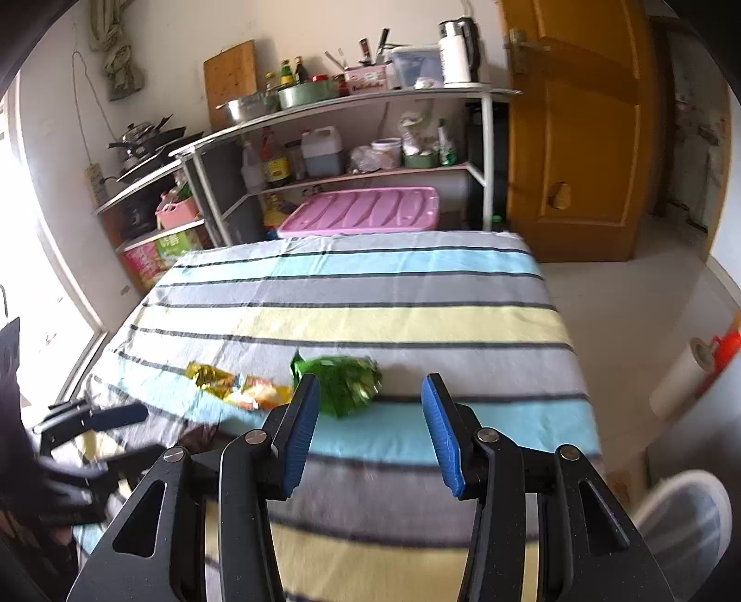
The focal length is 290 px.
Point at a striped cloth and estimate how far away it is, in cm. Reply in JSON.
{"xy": [371, 525], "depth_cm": 13.4}
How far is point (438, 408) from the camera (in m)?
0.094
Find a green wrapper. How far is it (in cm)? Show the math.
Position in the image: (348, 381)
Endpoints: (332, 415), (338, 356)
Size in pixels = √((338 − 332)² + (415 − 356)²) = 59 px
Physical size ≈ 4.1 cm
Depth = focal length × physical size ÷ size in pixels = 290 × 4.1 ÷ 59 = 20.2 cm
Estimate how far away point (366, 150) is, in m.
1.017
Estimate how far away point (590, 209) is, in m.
0.875
